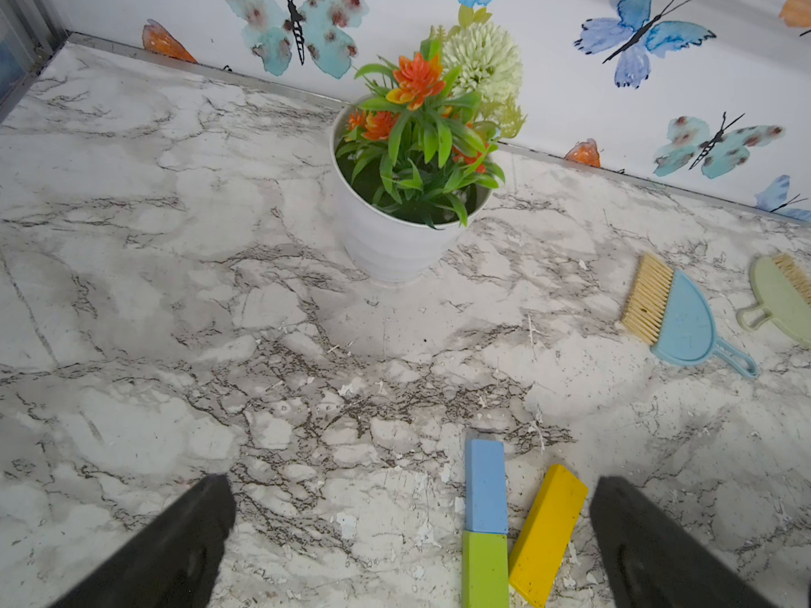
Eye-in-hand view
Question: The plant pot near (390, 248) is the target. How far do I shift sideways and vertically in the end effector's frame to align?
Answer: Left by 0.5 inches, down by 0.9 inches

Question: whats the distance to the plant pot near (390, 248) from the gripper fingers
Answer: Approximately 8.0 inches

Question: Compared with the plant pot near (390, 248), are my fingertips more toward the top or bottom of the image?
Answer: Bottom

